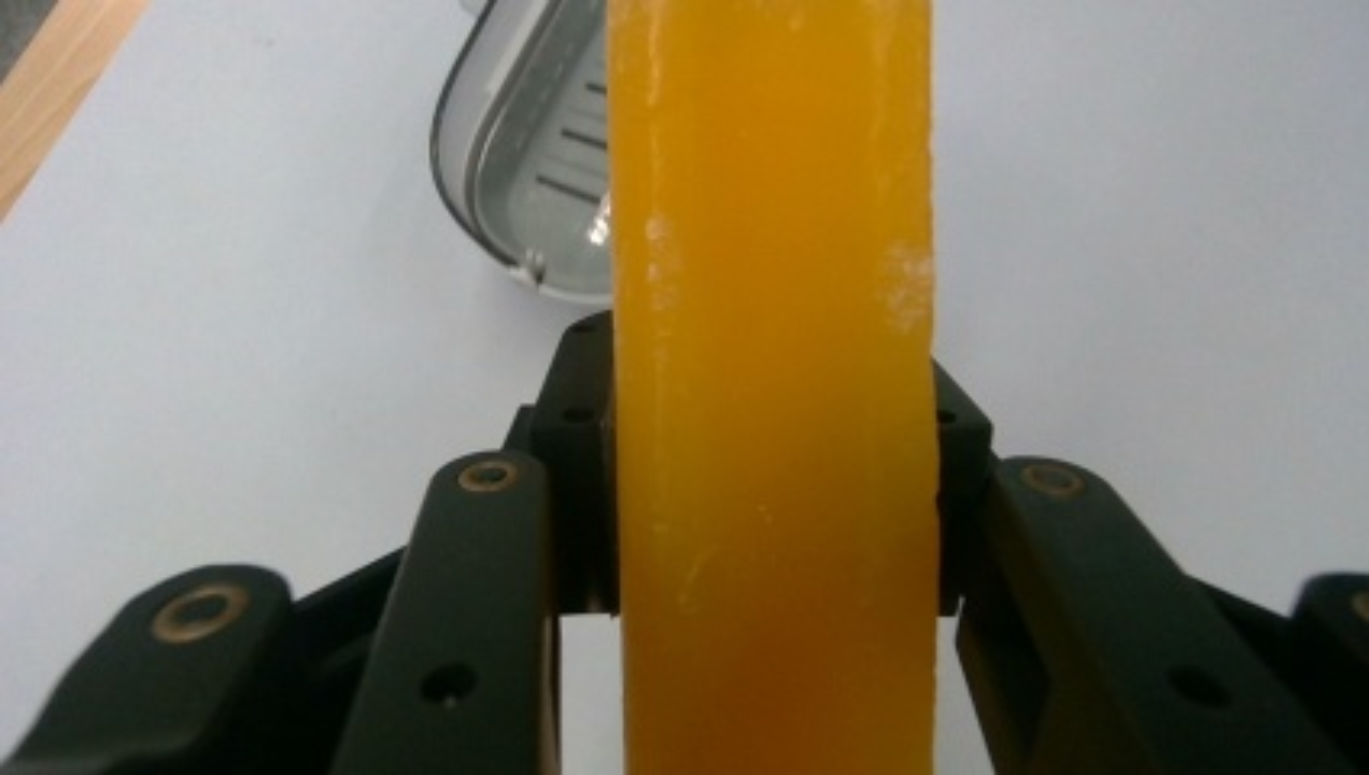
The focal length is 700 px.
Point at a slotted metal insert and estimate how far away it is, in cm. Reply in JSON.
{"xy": [521, 124], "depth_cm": 21.5}
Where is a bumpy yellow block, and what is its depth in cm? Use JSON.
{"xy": [766, 88], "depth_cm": 7.0}
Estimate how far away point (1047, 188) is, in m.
0.224
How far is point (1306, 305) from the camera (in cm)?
21.4
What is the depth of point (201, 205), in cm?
25.8
